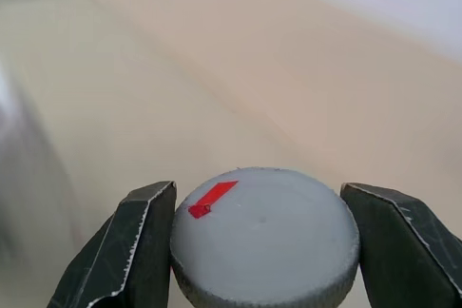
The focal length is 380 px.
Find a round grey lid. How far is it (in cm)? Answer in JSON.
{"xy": [264, 240], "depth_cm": 8.5}
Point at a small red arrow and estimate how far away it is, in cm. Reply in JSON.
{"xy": [199, 210], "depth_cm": 9.4}
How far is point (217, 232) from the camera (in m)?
0.09
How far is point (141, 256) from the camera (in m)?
0.07
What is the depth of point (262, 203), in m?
0.09
